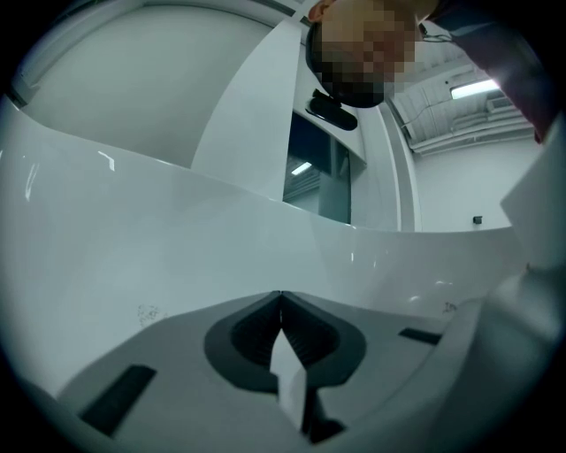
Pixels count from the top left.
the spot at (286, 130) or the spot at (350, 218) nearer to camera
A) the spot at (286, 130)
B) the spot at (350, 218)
A
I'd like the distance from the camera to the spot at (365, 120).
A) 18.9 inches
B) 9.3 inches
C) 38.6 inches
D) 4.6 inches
C
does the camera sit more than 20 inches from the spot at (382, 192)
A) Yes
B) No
A
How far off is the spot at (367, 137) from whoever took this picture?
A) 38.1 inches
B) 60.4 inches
A
